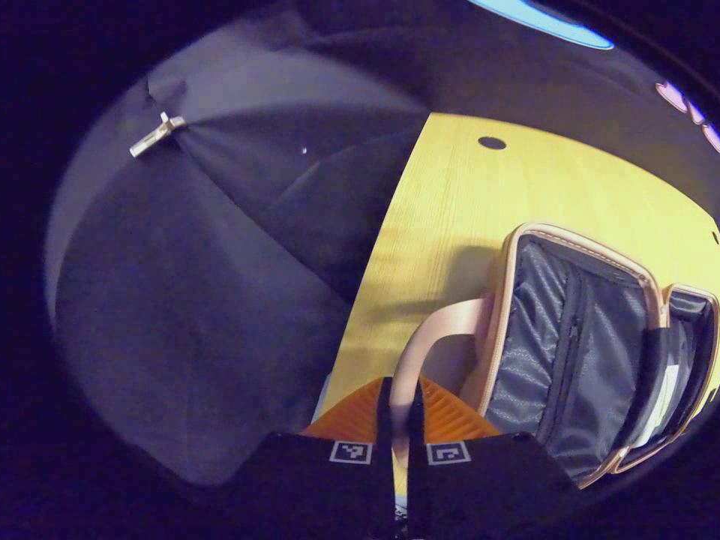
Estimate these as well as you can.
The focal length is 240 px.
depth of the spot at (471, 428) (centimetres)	7
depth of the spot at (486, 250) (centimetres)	24
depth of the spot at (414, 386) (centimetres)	11
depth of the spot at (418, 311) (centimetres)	23
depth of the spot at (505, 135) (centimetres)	32
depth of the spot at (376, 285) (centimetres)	25
